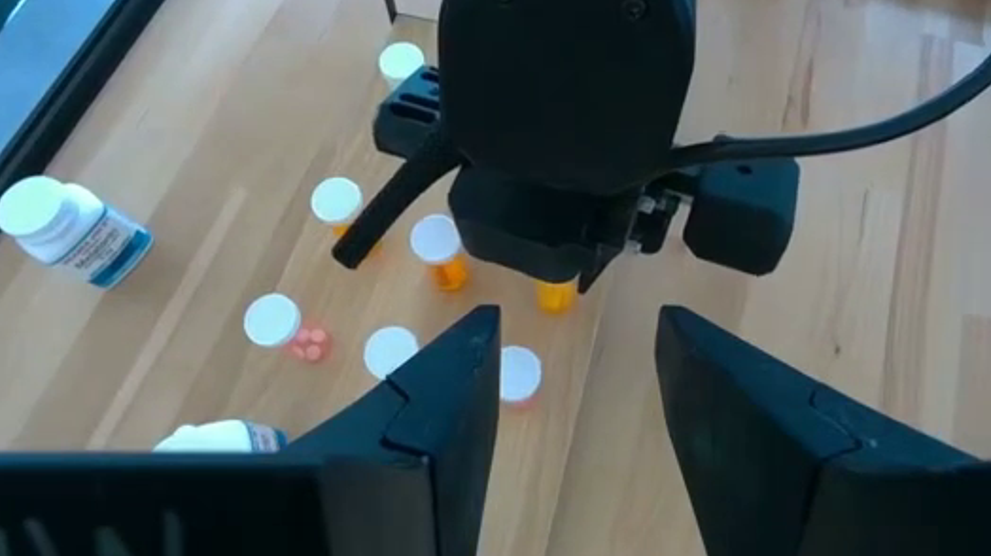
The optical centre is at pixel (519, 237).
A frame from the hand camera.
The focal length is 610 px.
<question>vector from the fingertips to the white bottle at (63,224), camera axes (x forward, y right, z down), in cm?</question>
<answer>[25.9, -28.8, -2.6]</answer>
